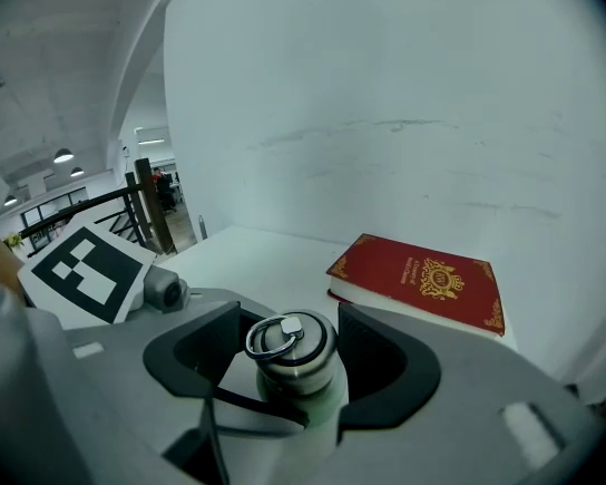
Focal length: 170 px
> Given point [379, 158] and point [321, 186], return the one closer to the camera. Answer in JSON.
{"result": "point [379, 158]"}
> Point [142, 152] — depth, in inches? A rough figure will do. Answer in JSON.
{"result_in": 109}
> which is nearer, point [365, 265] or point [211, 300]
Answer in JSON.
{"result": "point [211, 300]"}
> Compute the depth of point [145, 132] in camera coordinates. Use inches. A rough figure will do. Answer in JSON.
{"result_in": 101}
